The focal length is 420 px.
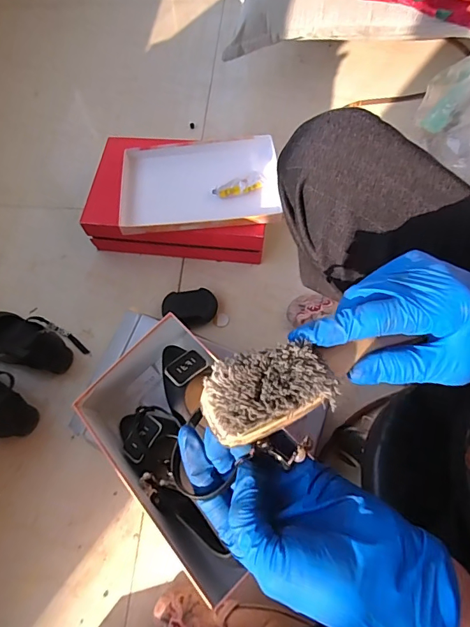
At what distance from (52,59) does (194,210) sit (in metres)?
0.730

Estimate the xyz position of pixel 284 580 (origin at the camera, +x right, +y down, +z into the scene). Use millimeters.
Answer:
(24, 132, 239)

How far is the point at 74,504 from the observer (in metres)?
0.686

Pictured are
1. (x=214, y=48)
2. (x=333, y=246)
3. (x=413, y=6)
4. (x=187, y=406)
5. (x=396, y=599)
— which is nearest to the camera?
(x=396, y=599)

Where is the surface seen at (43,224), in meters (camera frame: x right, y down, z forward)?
(-0.414, -0.198, 0.854)

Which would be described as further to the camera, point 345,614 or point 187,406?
point 187,406

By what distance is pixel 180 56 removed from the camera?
41.07 inches

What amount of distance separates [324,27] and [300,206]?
601 millimetres

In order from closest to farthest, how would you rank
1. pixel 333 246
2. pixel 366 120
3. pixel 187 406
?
pixel 366 120 → pixel 333 246 → pixel 187 406

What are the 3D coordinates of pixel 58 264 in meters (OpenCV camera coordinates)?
(-0.360, -0.106, 0.822)

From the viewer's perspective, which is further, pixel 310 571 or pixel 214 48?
pixel 214 48

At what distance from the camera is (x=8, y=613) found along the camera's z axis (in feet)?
2.092

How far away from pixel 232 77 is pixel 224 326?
0.659m

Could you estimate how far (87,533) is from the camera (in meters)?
0.672

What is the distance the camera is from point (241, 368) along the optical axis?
23.7 centimetres

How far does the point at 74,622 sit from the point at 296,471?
53.7cm

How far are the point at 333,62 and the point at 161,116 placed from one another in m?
0.470

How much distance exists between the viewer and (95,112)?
3.177 ft

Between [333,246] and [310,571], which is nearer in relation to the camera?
[310,571]

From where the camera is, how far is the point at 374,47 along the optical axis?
0.963 m

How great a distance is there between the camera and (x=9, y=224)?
2.779 feet

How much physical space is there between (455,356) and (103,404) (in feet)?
1.618

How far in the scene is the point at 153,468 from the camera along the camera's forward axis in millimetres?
570
